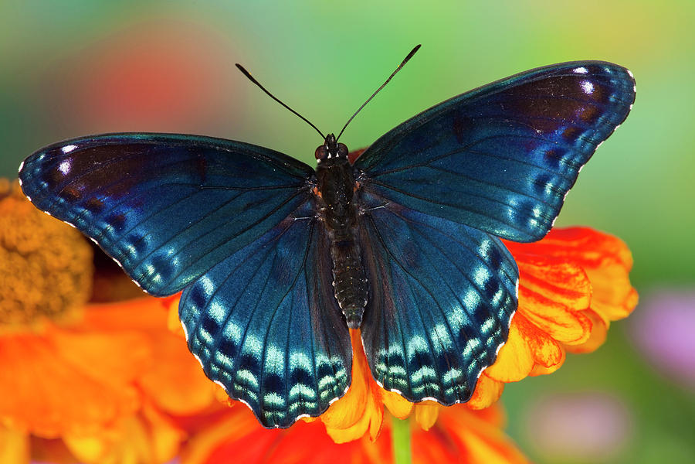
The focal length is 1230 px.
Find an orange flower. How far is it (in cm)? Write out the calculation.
Location: (536, 329)
Endpoints: (334, 438), (631, 257)
Size in the image = √((631 - 334)² + (438 - 257)²) = 348 px
True size ≈ 4.6 cm
Distance from the camera = focal length × true size / size in the image = 1230 × 4.6 / 348 = 16.3 cm
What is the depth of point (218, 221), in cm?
17.0
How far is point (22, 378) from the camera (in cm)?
17.9
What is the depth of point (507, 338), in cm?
15.9
